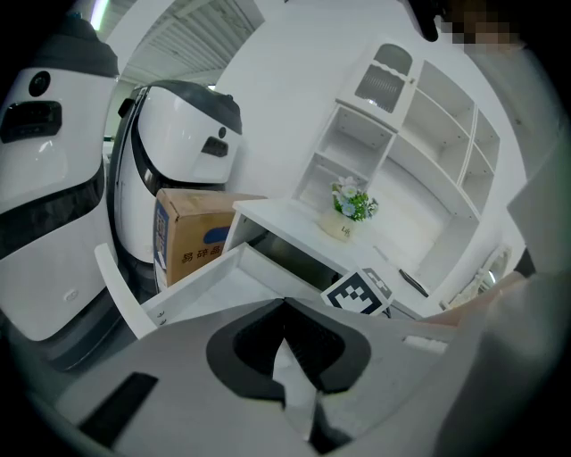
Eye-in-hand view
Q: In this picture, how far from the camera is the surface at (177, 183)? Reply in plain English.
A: The surface at (177, 183) sits 45.7 cm from the camera.
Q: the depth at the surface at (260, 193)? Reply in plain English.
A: From where the picture was taken, the surface at (260, 193) is about 90.5 cm away.
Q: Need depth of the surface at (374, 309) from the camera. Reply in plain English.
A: The depth of the surface at (374, 309) is 13.0 cm.
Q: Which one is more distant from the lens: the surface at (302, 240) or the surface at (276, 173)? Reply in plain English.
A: Of the two, the surface at (302, 240) and the surface at (276, 173), the farther is the surface at (276, 173).
